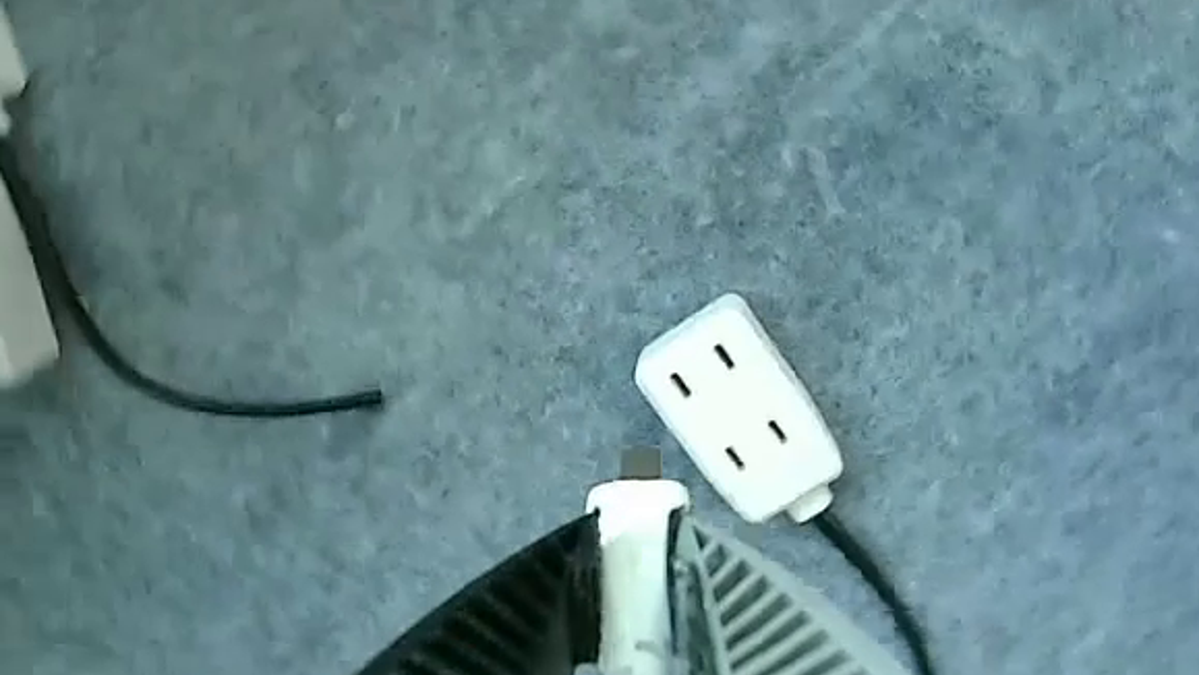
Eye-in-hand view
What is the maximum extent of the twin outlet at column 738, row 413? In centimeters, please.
5.9

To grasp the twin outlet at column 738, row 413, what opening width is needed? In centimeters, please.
3.1

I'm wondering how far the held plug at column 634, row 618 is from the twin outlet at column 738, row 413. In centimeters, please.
9.1

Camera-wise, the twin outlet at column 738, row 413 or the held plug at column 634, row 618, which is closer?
held plug

